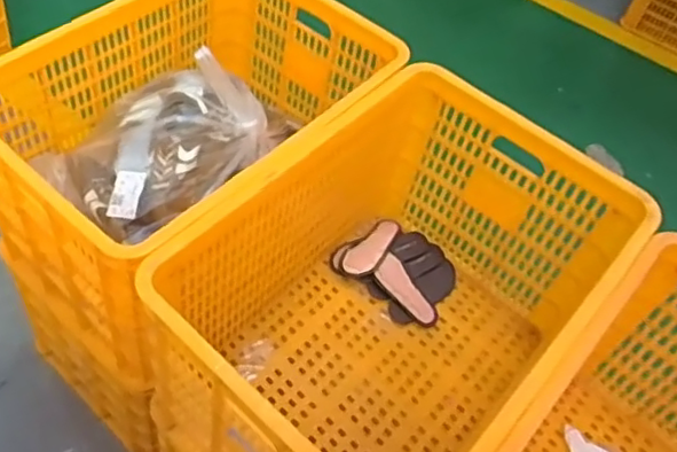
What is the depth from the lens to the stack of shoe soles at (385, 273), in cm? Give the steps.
Edge pixels: (341, 244), (436, 323)
Physical size across the line of sight: about 22.5 cm
Apparent size = sqrt((436 - 341)^2 + (323 - 244)^2) = 124 px
Focal length: about 690 px
Depth = focal length * physical size / apparent size = 690 * 22.5 / 124 = 125.2 cm
